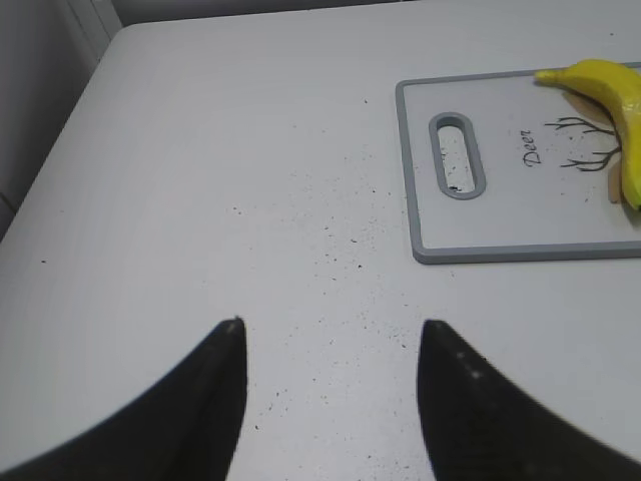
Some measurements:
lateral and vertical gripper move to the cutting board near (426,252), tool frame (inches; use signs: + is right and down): 3.0, 3.2
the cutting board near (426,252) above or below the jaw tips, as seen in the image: above
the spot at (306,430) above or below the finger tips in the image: below
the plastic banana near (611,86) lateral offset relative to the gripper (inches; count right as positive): 9.8
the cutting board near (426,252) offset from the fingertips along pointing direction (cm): 25.0
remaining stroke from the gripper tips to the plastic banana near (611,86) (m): 0.354
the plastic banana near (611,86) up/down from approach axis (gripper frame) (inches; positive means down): -1.3
